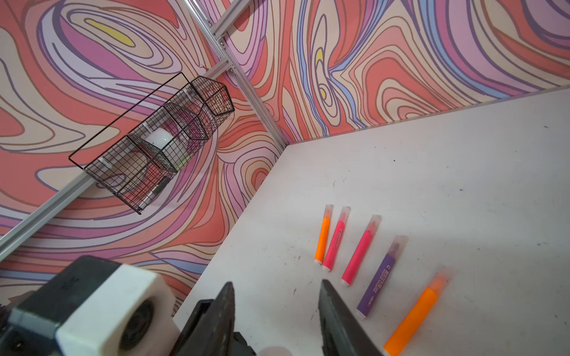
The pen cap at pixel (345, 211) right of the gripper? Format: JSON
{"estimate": true}
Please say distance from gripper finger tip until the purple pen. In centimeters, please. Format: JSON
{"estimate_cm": 29}
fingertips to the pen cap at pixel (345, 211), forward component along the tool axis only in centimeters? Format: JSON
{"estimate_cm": 30}
